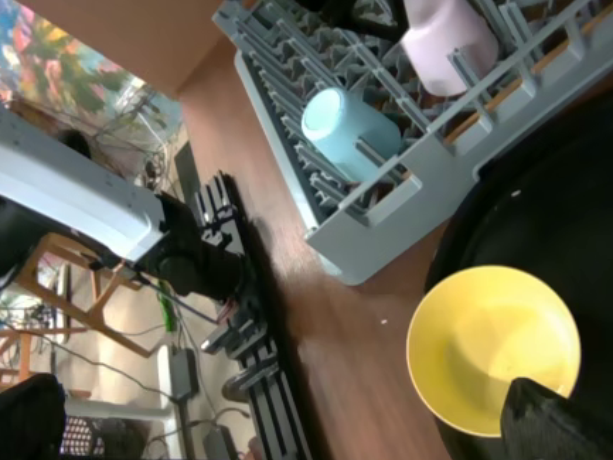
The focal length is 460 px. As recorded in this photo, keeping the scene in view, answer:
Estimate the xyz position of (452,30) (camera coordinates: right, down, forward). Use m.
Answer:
(0.126, -0.174, 0.406)

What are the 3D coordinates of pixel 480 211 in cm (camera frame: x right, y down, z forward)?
(15.4, -1.6, 41.6)

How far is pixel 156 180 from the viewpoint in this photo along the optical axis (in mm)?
2516

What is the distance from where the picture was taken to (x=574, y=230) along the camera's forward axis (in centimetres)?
36.9

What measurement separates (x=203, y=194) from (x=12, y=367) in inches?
92.50

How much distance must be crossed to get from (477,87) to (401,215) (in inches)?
4.93

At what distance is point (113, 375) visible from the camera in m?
2.108

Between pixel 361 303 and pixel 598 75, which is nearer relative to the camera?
pixel 598 75

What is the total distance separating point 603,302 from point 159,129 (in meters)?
2.472

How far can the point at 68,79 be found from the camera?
2137 millimetres

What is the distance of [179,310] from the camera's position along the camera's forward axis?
1976 millimetres

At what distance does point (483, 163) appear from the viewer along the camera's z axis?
402 mm

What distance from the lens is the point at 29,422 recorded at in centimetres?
7.9

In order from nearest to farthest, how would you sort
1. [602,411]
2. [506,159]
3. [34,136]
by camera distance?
[602,411] → [34,136] → [506,159]

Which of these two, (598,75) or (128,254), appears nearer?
(598,75)

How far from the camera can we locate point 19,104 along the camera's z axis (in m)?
2.141

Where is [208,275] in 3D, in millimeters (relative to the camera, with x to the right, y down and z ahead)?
(-112, 52, 518)

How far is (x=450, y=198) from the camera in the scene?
42.5 cm

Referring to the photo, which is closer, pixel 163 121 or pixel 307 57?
pixel 307 57

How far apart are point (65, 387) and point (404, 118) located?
8.246ft

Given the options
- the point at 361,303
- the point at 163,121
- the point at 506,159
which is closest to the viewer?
the point at 506,159

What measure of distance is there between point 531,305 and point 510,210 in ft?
0.303
